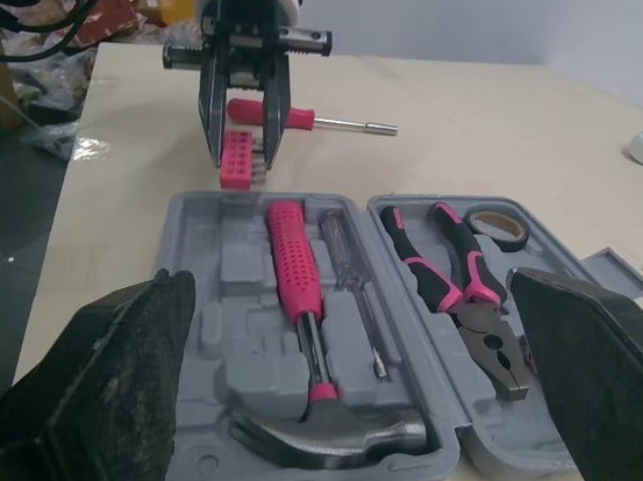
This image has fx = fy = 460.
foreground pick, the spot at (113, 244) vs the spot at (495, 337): spot at (495, 337)
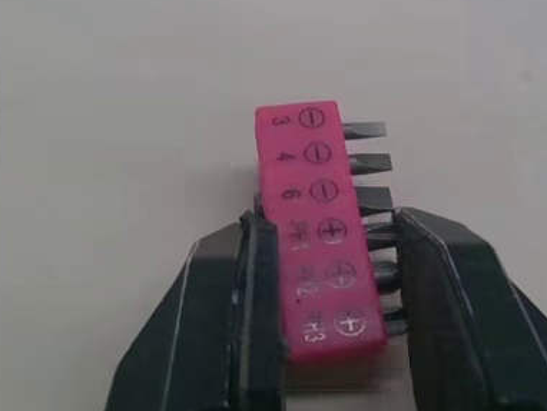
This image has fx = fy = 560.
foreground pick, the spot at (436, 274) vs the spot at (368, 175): spot at (436, 274)
